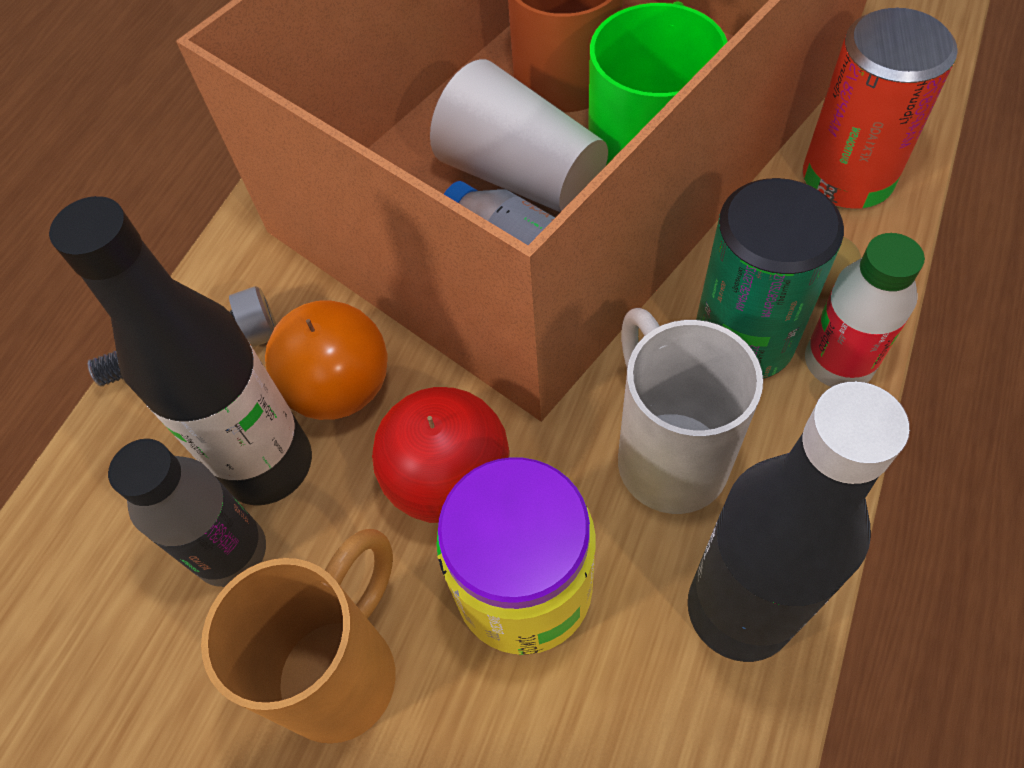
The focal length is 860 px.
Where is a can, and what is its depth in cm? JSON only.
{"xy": [770, 265], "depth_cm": 45.0}
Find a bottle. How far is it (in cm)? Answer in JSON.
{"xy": [186, 511], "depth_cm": 42.9}
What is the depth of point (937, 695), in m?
1.194
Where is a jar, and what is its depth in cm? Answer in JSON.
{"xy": [518, 554], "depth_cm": 40.0}
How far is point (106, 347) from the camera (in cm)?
157.0
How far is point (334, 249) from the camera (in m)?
0.570
